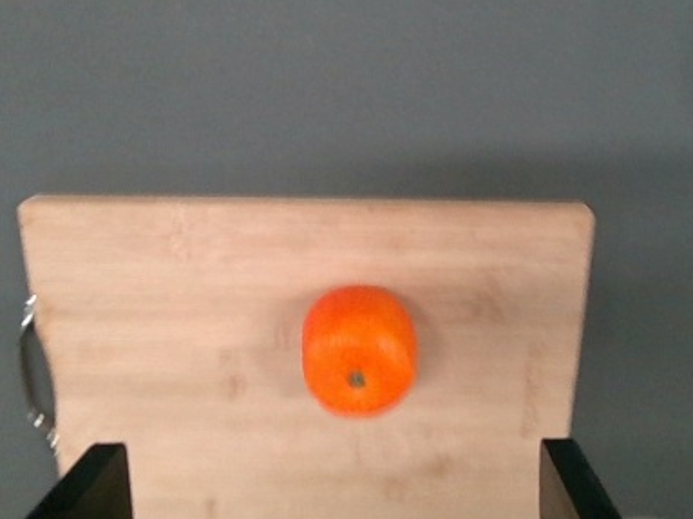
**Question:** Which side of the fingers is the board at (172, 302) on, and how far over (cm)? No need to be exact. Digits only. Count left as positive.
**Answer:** +12

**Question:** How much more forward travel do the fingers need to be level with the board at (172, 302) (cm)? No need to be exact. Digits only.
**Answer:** 25

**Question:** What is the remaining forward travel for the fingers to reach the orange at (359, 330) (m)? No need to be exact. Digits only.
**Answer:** 0.21

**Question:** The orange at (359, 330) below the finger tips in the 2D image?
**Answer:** no

